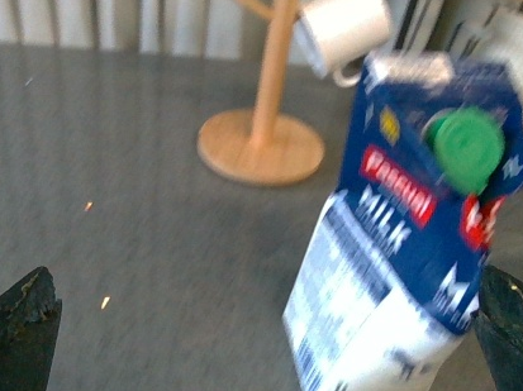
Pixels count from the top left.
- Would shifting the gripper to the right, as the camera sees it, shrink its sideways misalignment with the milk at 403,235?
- Yes.
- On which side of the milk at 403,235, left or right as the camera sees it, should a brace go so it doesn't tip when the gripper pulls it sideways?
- Left.
